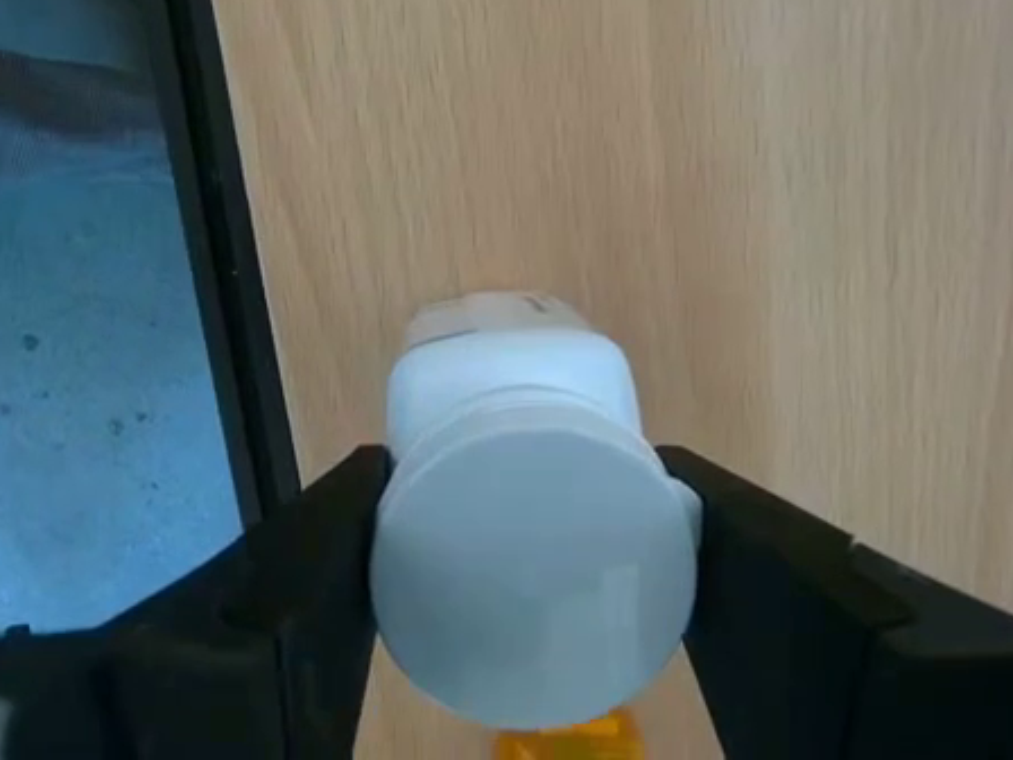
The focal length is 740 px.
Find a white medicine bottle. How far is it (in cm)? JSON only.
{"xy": [507, 376], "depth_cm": 9.9}
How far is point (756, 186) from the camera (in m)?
0.157
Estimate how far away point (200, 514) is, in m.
1.099
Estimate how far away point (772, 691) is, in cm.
7.3
